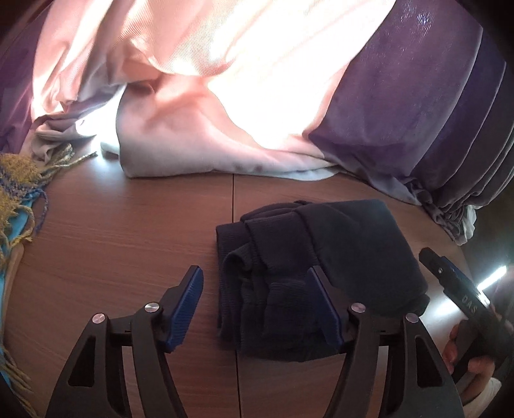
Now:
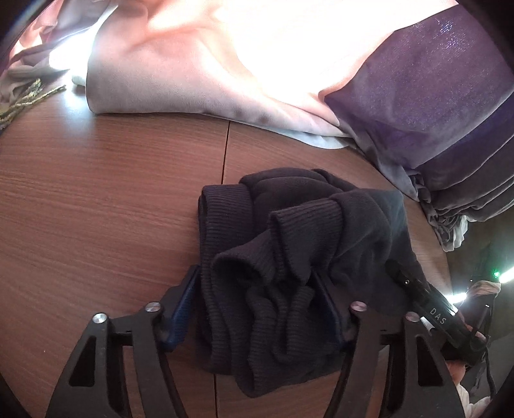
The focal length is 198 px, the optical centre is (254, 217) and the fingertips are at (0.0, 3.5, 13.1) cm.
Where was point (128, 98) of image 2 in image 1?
[155, 165]
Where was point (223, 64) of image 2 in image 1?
[219, 128]
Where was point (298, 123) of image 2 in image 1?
[287, 164]
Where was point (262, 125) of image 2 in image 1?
[258, 173]
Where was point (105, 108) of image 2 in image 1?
[138, 173]
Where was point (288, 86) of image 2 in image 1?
[274, 134]
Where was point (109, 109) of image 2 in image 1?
[141, 174]
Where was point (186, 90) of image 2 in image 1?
[196, 154]
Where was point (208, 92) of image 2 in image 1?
[213, 153]
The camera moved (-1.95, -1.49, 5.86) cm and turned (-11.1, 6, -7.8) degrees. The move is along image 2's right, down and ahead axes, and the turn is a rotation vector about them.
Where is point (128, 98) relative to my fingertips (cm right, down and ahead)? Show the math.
Same point in image 1: (155, 165)
Lens distortion: too large to triangulate
Estimated depth ≈ 12.7 cm
Right of the camera ≈ -11.4 cm
Down from the camera ≈ -10.8 cm
Offset = (right, down, depth) - fingertips = (-11.4, -10.8, 12.7) - (0.0, 3.5, 13.1) = (-11.4, -14.3, -0.4) cm
Would the fingertips close on that exact spot? no
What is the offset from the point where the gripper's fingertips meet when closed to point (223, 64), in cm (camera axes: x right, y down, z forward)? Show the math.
Same point in image 1: (219, 128)
Lens distortion: too large to triangulate
Estimated depth ≈ 17.1 cm
Right of the camera ≈ -3.6 cm
Down from the camera ≈ -17.2 cm
Offset = (right, down, depth) - fingertips = (-3.6, -17.2, 17.1) - (0.0, 3.5, 13.1) = (-3.6, -20.7, 4.0) cm
Would the fingertips close on that exact spot? no
